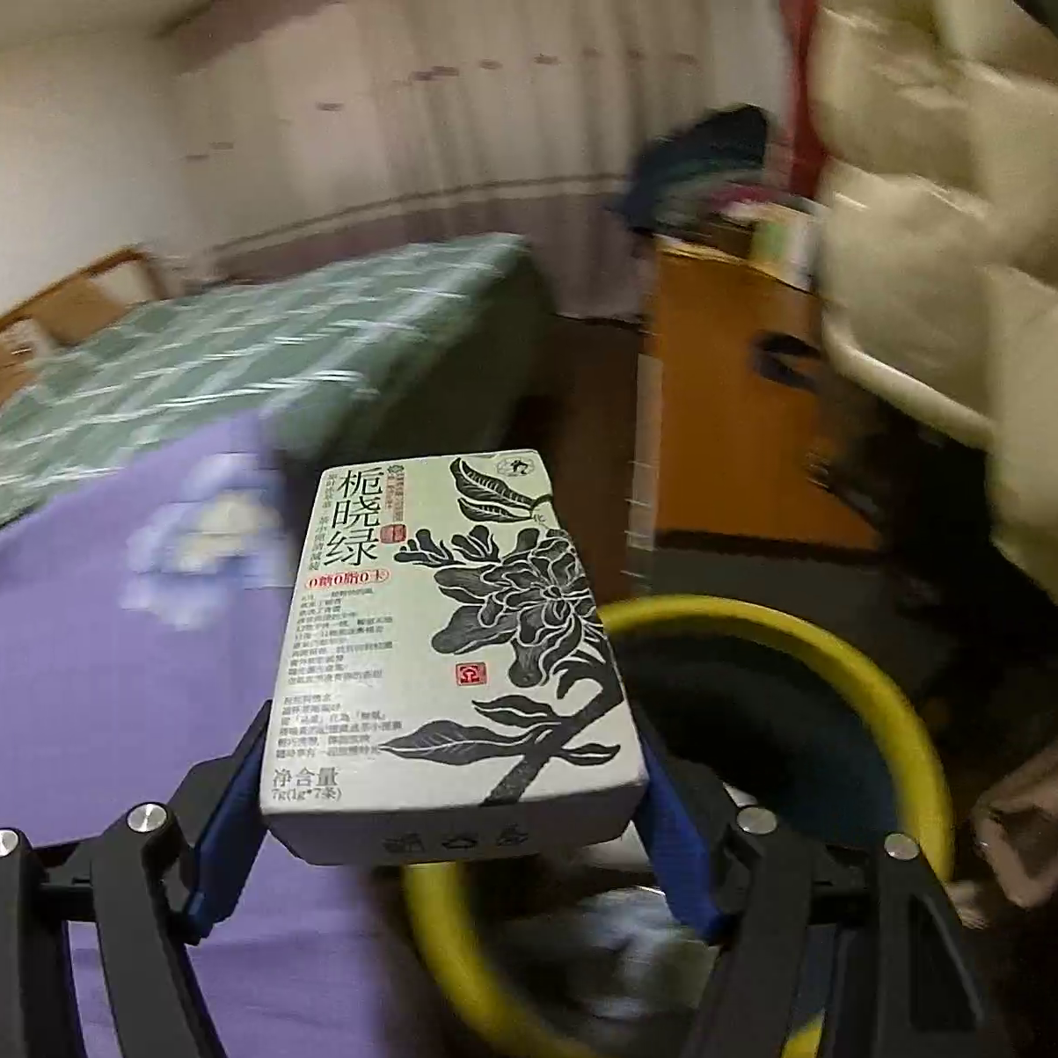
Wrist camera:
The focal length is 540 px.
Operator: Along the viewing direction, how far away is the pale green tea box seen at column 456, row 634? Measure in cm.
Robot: 11.0 cm
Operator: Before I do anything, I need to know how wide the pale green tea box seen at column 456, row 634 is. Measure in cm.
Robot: 6.8 cm
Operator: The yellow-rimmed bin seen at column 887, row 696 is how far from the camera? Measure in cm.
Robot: 19.0 cm
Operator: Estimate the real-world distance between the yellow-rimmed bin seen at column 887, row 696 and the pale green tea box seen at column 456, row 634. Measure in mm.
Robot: 226 mm
